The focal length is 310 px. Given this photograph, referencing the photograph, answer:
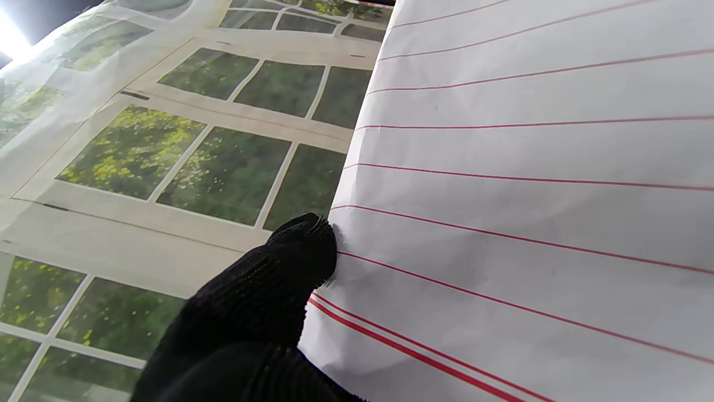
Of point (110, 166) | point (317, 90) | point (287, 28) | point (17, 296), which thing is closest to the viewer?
point (17, 296)

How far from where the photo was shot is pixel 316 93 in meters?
0.68

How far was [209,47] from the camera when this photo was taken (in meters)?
0.74

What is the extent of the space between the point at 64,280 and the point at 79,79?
483mm

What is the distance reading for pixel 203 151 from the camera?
56.2 centimetres

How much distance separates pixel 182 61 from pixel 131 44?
5.86 inches

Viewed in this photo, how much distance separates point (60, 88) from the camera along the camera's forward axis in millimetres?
620

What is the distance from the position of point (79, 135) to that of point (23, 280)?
0.29 meters

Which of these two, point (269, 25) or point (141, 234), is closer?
point (141, 234)

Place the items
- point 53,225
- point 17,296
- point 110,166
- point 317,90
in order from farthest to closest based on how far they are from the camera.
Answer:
point 317,90
point 110,166
point 53,225
point 17,296

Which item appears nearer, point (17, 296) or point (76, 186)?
point (17, 296)

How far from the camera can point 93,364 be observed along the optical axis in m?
0.36

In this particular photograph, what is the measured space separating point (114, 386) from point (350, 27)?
2.980 feet

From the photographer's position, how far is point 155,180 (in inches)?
20.34

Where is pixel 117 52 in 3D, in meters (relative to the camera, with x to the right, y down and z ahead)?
(-0.541, -0.376, 0.706)

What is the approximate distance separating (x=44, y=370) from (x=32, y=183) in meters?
0.32

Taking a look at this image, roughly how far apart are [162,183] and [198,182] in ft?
0.19

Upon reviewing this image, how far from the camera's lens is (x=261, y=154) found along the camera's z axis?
22.41 inches

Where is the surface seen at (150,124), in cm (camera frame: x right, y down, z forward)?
(-38.5, -17.3, 58.9)

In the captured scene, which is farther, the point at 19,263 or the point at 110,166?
the point at 110,166

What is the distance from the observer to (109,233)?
45.4 centimetres

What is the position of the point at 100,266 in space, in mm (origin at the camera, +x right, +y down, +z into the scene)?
(-348, 74, 423)

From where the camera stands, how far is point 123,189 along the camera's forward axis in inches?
19.71
